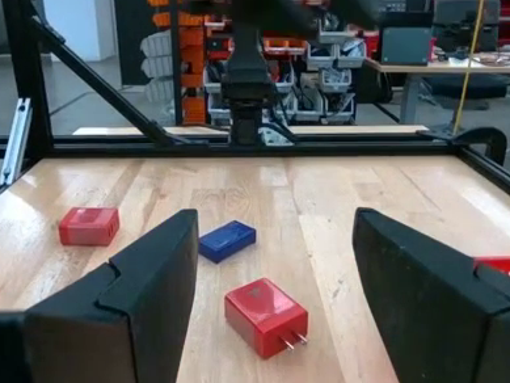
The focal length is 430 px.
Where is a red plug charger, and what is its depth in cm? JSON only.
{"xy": [268, 319], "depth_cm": 32.5}
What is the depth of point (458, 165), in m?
0.692
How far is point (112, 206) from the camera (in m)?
0.569
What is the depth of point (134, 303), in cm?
6.1
